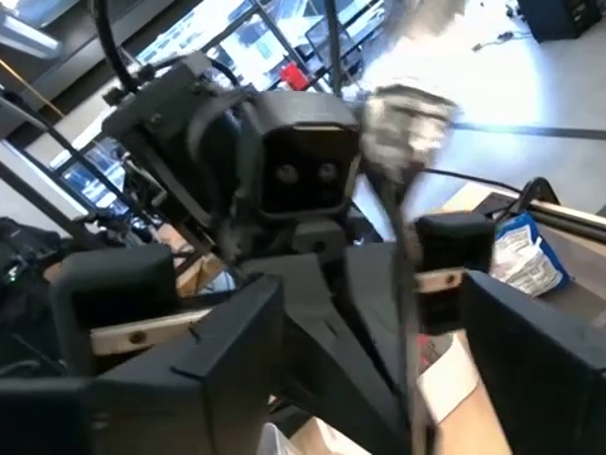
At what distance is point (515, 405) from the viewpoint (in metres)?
0.077

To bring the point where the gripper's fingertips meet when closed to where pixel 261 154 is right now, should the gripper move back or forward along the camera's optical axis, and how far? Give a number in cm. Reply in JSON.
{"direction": "forward", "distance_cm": 5.3}

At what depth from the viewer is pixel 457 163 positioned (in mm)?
2652

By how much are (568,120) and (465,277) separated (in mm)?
2585

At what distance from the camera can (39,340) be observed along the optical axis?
5.110ft

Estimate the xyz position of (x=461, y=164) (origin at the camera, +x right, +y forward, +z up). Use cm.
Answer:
(103.8, 260.1, 40.8)

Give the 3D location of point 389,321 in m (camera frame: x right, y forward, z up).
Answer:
(0.030, 0.139, -0.032)

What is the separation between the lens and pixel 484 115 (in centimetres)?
287.6

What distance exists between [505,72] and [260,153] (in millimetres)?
3631

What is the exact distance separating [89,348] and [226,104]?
5.26 inches

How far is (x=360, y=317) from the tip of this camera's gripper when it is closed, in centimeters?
3.6

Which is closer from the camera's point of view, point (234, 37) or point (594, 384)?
point (594, 384)

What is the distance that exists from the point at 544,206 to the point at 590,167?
5.104 ft

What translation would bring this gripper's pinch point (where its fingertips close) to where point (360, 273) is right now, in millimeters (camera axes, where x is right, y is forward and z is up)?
(1, 47, 0)

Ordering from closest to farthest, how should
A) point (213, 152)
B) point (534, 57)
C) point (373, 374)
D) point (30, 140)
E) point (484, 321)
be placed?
point (484, 321), point (373, 374), point (213, 152), point (534, 57), point (30, 140)

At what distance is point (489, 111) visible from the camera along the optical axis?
2.879 meters

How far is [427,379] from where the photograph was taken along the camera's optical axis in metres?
0.450

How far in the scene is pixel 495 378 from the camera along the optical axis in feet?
0.277

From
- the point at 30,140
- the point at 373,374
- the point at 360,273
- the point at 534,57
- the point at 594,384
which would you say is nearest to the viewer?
the point at 594,384

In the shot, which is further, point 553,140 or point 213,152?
point 553,140

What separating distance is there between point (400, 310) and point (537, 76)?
10.784 ft

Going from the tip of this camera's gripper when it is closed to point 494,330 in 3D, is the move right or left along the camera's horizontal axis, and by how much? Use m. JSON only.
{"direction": "right", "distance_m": 0.020}

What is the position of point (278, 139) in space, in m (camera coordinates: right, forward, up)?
(-0.009, 0.158, 0.033)

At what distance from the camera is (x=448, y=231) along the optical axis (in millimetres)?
184

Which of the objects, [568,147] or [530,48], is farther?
[530,48]

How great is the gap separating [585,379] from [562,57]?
342.7cm

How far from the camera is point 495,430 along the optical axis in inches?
16.76
